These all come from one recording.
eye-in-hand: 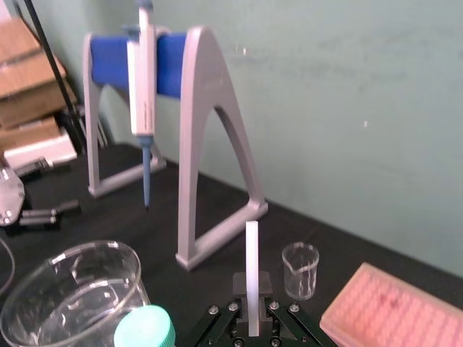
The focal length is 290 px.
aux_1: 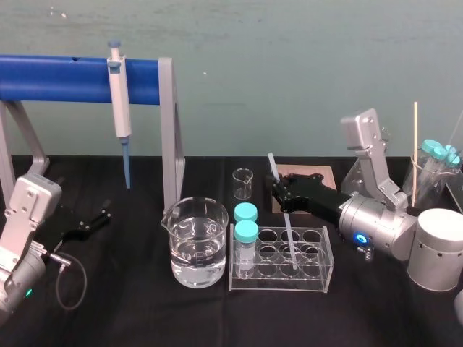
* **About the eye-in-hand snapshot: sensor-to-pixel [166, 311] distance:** 0.321 m
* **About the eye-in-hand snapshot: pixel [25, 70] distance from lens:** 1.401 m
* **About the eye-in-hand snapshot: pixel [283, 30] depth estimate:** 0.616 m
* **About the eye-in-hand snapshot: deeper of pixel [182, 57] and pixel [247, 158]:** pixel [247, 158]
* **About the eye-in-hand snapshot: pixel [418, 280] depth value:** 0.323 m
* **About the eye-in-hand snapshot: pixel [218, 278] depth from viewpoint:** 0.354 m
